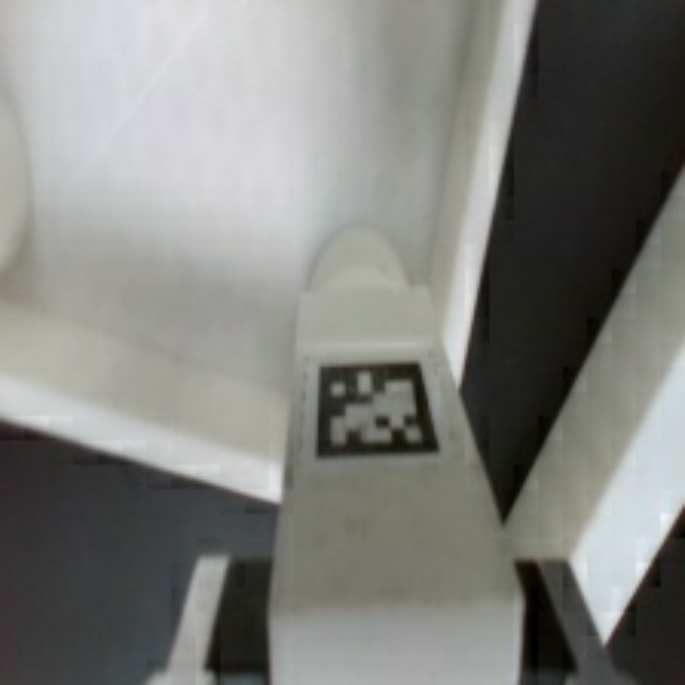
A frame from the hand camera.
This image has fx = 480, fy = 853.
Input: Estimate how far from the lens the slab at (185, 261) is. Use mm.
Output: 146
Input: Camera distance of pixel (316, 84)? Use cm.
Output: 13.7
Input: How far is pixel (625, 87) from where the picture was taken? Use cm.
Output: 14.2
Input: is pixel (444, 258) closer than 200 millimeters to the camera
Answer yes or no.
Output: Yes.
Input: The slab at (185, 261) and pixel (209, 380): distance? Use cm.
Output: 2.2
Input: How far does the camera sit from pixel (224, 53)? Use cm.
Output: 13.5
